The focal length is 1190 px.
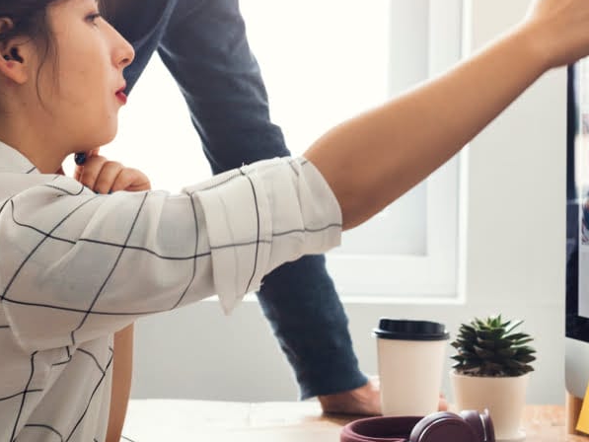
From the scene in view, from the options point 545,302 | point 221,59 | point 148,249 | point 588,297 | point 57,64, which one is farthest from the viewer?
point 545,302

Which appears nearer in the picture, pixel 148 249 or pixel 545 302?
pixel 148 249

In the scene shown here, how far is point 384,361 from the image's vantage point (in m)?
1.53

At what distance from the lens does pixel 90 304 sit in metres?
0.96

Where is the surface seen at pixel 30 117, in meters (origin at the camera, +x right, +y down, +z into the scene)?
(-0.25, -0.10, 1.14)

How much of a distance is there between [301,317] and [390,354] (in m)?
0.25

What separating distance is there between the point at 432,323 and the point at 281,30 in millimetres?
1133

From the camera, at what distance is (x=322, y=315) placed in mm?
1744

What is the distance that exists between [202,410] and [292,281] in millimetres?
230

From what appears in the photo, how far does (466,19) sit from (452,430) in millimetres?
1234

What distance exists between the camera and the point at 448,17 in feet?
7.78

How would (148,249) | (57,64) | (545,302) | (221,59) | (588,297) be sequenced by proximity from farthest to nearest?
(545,302)
(221,59)
(588,297)
(57,64)
(148,249)

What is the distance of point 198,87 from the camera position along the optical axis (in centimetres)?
188

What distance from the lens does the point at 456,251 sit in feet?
7.89

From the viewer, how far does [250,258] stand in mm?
971

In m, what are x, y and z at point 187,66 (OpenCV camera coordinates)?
(-0.17, -0.24, 1.88)

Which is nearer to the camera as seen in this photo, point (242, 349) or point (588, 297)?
point (588, 297)

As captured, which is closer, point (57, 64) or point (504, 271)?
point (57, 64)

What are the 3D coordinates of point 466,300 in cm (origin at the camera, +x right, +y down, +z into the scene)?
(33, 15, 225)

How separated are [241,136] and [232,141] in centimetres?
2

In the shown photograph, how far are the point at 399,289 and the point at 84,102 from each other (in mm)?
1348

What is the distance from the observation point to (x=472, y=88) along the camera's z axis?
102 centimetres

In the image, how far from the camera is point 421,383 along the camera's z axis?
4.98 ft
